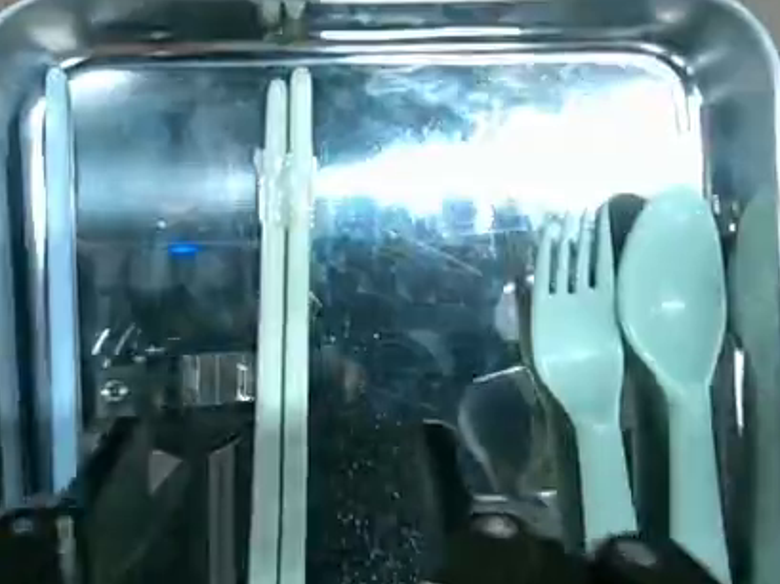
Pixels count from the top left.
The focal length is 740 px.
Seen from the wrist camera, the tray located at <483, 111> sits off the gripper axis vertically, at 7.2 centimeters up.
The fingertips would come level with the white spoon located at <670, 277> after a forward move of 5.1 centimeters.
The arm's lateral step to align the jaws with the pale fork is 7.6 centimeters right.
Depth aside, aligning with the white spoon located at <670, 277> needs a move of 10.2 centimeters right and 2.7 centimeters up.
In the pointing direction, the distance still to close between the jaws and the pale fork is 4.7 centimeters.
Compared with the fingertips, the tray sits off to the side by 5.0 centimeters right.
